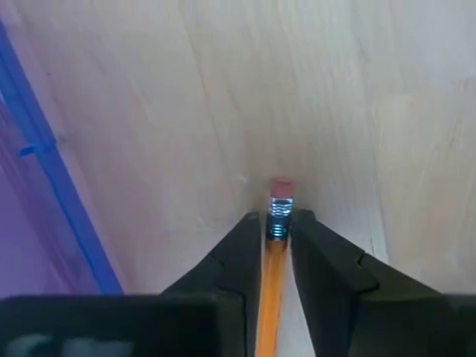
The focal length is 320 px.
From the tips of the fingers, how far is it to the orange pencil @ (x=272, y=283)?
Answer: Approximately 1.7 cm.
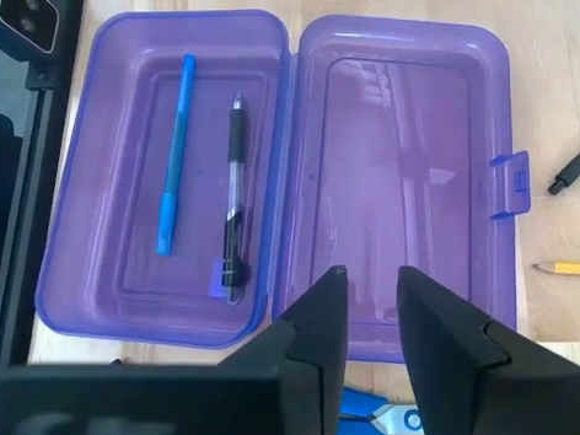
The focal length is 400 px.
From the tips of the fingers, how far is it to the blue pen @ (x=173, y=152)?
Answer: Approximately 22.1 cm.
